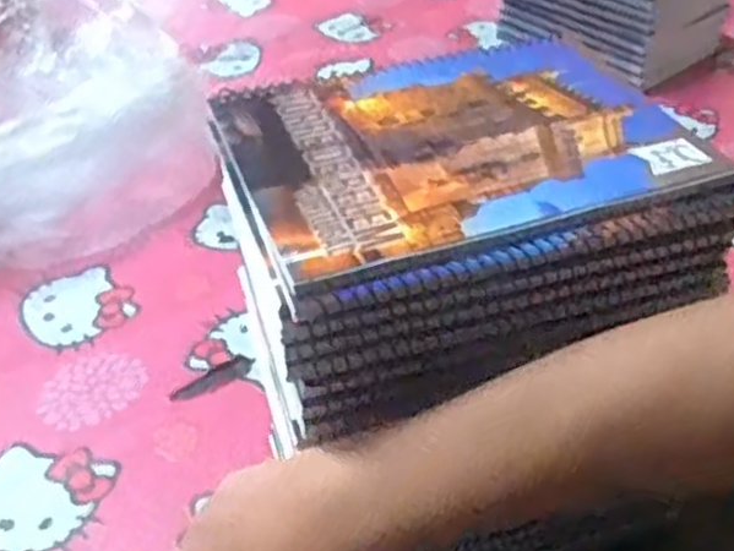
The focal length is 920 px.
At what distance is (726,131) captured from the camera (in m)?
0.865

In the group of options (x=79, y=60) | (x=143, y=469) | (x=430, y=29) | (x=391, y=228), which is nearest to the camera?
(x=391, y=228)

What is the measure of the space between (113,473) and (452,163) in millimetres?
306

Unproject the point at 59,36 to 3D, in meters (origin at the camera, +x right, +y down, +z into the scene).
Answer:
(-0.280, -0.221, 0.861)

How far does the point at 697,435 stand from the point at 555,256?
0.085 m

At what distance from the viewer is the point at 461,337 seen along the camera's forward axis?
1.212ft

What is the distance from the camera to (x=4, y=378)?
0.632 metres

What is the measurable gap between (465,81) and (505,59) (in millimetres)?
33

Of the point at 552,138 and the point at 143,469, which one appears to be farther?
the point at 143,469

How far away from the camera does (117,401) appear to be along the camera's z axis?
0.610 m

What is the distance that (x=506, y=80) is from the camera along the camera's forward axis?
445 millimetres

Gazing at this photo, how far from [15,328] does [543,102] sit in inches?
16.80

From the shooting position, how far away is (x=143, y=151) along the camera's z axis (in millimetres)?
748

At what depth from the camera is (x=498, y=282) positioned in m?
0.349

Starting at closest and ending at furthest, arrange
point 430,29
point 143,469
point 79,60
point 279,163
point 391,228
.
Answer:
1. point 391,228
2. point 279,163
3. point 143,469
4. point 79,60
5. point 430,29

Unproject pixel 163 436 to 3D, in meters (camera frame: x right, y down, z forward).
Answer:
(-0.123, 0.097, 0.583)

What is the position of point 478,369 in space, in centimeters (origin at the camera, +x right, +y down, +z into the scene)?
(4.8, 3.9, 38.9)

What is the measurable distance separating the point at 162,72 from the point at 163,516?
36.0 centimetres

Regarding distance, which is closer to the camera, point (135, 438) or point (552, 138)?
point (552, 138)

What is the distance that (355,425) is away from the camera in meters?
0.379

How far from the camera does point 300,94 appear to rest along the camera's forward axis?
1.438 feet

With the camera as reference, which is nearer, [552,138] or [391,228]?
[391,228]

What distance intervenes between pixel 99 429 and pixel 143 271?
0.149 meters
